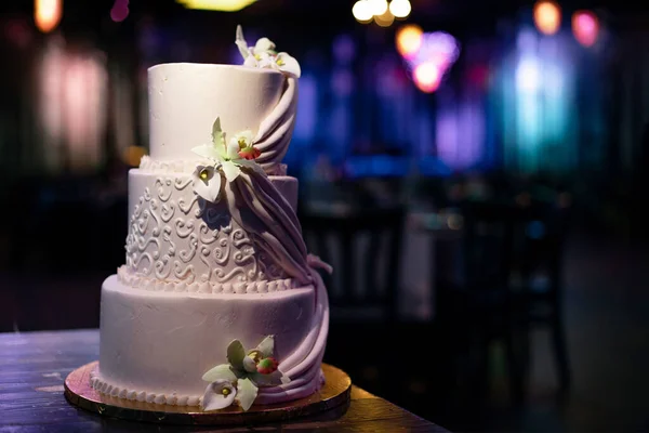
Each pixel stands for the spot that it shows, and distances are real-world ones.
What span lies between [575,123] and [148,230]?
40.0 ft

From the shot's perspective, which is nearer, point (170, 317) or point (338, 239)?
point (170, 317)

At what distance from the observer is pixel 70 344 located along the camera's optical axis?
267cm

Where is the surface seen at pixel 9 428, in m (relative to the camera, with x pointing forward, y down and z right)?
(1.72, 0.42, -0.63)

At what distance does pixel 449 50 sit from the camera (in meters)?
12.9

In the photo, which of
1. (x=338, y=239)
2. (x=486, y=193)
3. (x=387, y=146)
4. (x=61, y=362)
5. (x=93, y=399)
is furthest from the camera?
(x=387, y=146)

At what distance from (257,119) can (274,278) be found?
0.38 m

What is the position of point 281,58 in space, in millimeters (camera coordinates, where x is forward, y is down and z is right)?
(2201, -400, -109)

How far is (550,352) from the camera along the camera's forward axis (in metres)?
5.87

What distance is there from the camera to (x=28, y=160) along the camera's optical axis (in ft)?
36.9

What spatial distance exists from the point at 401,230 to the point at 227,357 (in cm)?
269

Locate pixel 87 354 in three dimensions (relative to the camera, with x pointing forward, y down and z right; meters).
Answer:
(2.52, 0.40, -0.69)

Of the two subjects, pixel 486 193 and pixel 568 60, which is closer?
pixel 486 193

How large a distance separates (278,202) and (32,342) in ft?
3.59

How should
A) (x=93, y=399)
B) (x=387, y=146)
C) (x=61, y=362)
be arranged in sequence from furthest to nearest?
1. (x=387, y=146)
2. (x=61, y=362)
3. (x=93, y=399)

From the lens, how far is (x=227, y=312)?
195cm

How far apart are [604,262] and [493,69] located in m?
4.29

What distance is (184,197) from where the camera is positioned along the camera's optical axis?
200 cm

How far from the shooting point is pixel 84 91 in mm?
11305

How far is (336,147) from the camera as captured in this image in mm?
13258

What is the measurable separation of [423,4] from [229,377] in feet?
32.6

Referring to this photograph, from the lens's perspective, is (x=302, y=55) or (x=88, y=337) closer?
(x=88, y=337)

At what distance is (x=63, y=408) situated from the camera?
1920mm
